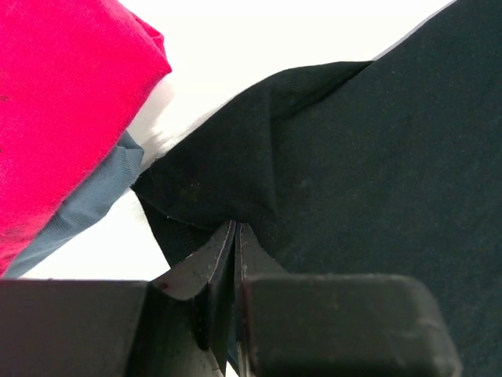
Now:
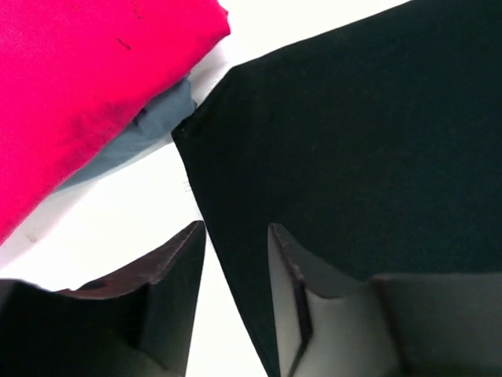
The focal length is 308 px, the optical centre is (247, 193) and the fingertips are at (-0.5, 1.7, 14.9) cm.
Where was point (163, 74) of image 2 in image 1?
[72, 167]
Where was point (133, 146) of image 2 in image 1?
[61, 239]
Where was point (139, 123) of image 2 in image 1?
[61, 216]
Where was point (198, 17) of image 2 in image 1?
[113, 66]
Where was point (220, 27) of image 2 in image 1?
[153, 69]
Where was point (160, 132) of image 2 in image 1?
[94, 217]
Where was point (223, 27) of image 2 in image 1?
[157, 68]
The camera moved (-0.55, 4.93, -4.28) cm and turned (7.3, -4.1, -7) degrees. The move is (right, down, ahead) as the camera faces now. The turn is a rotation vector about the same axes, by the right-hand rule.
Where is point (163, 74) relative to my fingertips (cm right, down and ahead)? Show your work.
Match in image 1: (72, 167)
Lens distortion: small
Without the rotation = (72, 167) rotated by (-7.3, 4.1, 7) degrees = (103, 188)
Disparity in y = 188 - 74 = 114 px
Pixels from centre = 188 - 193 = -5 px
Depth = (focal length * move down - pixels from centre * move ahead) / disparity = (308 * 4.93 - (-5) * (-4.28)) / 114 = (1518.44 - 21.4) / 114 = 1497.04 / 114 = 13.1 cm
Right of the camera = (x - centre x) * depth / focal length = (163 - 247) * 13.1 / 308 = -3.6 cm
Down from the camera = (y - centre y) * depth / focal length = (74 - 193) * 13.1 / 308 = -5.1 cm
Offset = (right, down, depth) - fingertips = (-3.6, -5.1, 13.1) - (-0.5, 1.7, 14.9) = (-3.1, -6.8, -1.8) cm
Would the fingertips close on that exact spot? no
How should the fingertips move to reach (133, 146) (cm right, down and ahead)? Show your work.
Match in image 1: (61, 239)
Lens distortion: small
Without the rotation = (61, 239) rotated by (-7.3, 4.1, 7) degrees = (80, 256)
Disparity in y = 256 - 146 = 110 px
Pixels from centre = 256 - 193 = 63 px
Depth = (focal length * move down - pixels from centre * move ahead) / disparity = (308 * 4.93 - 63 * (-4.28)) / 110 = (1518.44 - (-269.64)) / 110 = 1788.08 / 110 = 16.3 cm
Right of the camera = (x - centre x) * depth / focal length = (133 - 247) * 16.3 / 308 = -6.0 cm
Down from the camera = (y - centre y) * depth / focal length = (146 - 193) * 16.3 / 308 = -2.5 cm
Offset = (right, down, depth) - fingertips = (-6.0, -2.5, 16.3) - (-0.5, 1.7, 14.9) = (-5.5, -4.2, 1.4) cm
Would the fingertips close on that exact spot? no
